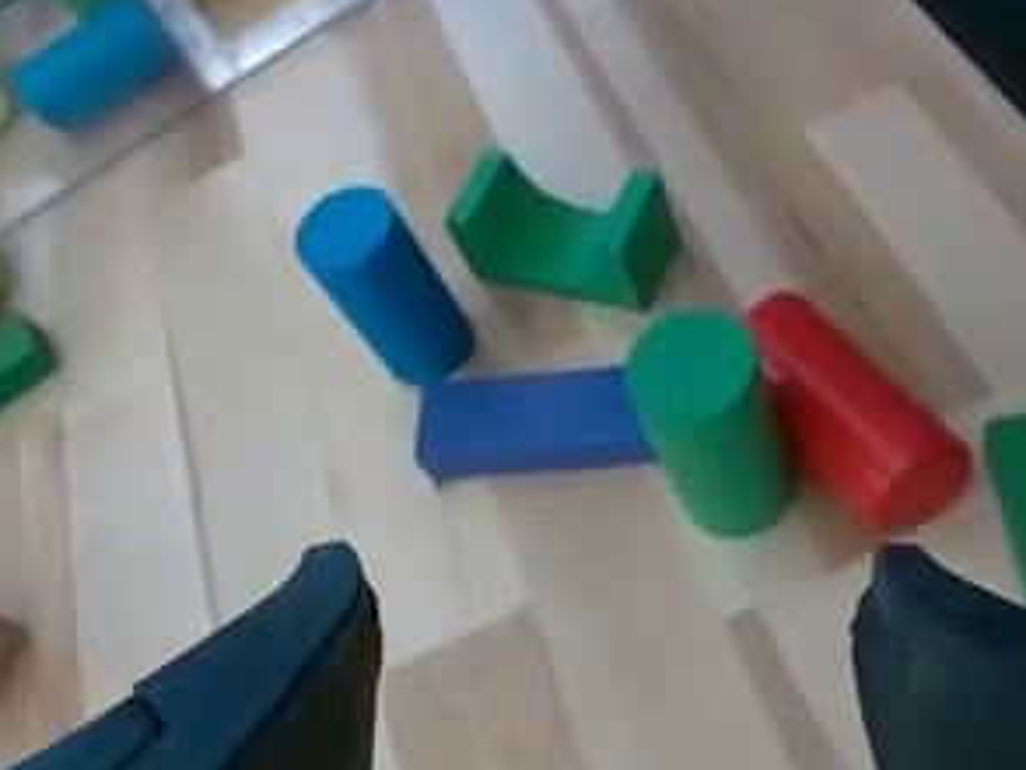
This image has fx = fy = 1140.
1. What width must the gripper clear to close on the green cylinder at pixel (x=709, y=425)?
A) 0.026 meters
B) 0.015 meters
A)
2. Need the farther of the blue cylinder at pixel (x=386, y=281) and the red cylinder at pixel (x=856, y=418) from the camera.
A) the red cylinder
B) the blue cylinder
B)
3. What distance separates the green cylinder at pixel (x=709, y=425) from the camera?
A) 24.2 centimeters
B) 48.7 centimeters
A)
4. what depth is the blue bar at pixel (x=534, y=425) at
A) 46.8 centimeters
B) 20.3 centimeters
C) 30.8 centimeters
C)
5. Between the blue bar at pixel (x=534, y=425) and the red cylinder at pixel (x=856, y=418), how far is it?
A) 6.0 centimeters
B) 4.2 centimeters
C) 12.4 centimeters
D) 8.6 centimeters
D)
